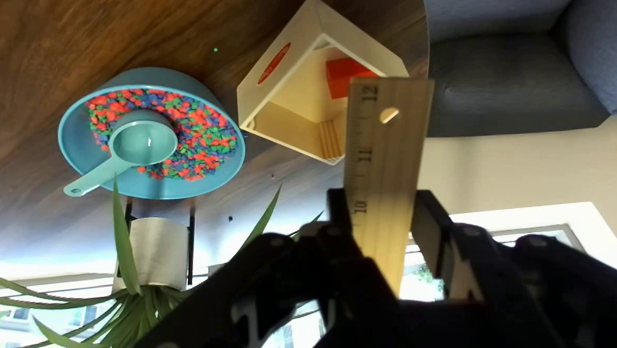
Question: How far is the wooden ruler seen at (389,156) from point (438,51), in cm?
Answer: Estimated: 115.6 centimeters.

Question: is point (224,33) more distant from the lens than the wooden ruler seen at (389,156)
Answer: Yes.

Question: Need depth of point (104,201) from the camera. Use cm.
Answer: The camera is 56.5 centimeters from point (104,201).

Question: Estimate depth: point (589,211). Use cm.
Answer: It's 129.1 centimeters away.

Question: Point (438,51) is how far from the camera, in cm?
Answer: 118.2 centimeters or so.

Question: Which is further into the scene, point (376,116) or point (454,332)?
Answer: Point (376,116) is more distant.

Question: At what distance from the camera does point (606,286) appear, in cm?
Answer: The depth is 9.9 centimeters.

